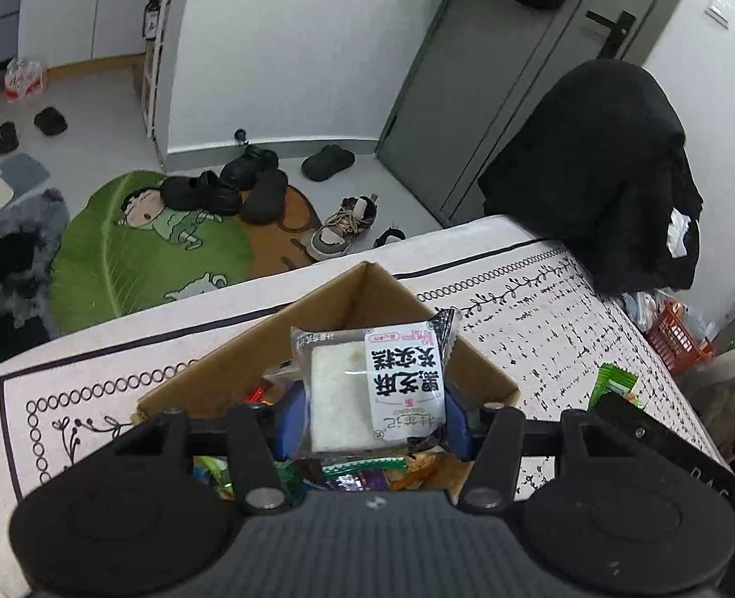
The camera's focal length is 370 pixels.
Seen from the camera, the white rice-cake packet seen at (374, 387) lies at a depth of 128 mm.
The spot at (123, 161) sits 988 mm from the camera.
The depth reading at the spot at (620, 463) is 59 mm.
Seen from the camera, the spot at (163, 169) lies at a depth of 1024 mm.
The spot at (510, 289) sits 453 mm from the camera.
